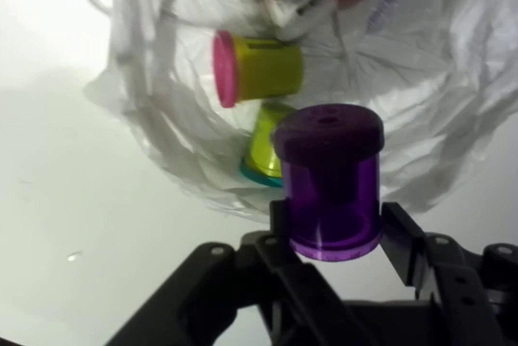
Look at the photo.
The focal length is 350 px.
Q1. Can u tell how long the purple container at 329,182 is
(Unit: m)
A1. 0.072 meters.

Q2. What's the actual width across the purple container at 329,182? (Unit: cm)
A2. 4.1 centimeters.

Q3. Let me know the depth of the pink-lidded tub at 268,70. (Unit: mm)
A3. 229 millimeters.

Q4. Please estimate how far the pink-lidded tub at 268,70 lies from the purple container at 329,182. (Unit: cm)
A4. 11.4 centimeters.

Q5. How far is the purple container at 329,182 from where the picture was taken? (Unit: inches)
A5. 5.7 inches.

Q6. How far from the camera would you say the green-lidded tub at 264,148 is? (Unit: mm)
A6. 254 millimeters.

